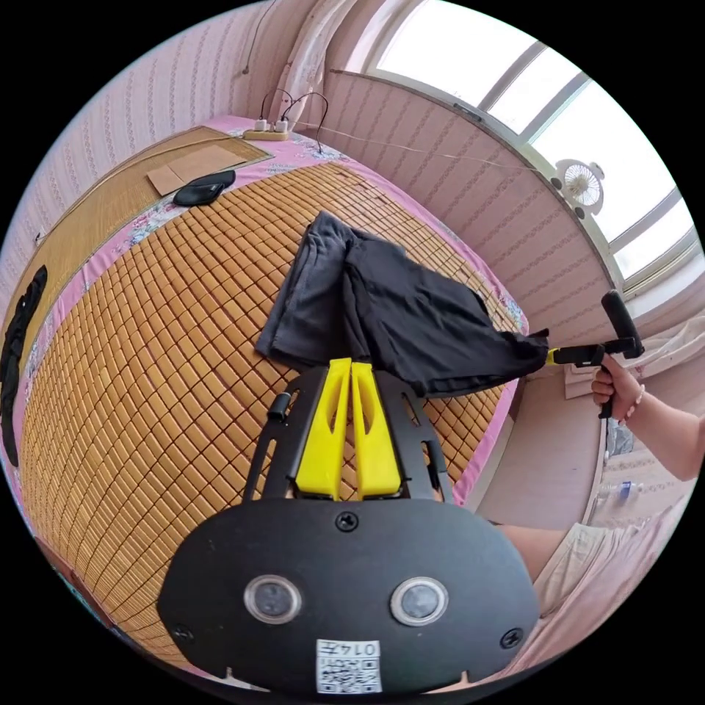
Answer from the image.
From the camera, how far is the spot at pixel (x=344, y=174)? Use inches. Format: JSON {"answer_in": 22.6}
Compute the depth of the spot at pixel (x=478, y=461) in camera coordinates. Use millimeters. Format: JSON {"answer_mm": 410}
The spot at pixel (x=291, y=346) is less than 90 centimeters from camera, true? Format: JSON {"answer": true}
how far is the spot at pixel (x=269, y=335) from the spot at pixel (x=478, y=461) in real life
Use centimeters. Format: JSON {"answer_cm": 53.6}
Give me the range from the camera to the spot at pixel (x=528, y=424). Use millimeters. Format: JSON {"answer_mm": 1173}
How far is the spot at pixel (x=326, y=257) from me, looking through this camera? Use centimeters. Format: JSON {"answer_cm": 39.6}
